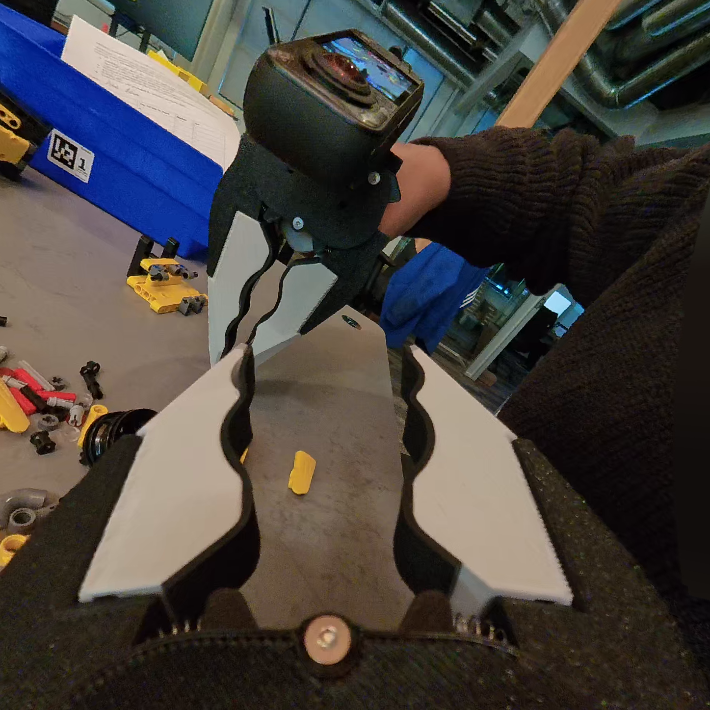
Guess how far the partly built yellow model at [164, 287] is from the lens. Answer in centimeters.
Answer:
33.1 centimeters
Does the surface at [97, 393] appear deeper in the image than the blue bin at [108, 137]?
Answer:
no
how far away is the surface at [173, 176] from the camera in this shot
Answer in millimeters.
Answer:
386 millimeters
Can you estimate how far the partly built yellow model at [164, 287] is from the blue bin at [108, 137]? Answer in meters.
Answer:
0.166 meters
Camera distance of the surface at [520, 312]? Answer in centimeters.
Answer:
395.7 centimeters
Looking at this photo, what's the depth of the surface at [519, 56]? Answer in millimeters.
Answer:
3731 millimeters
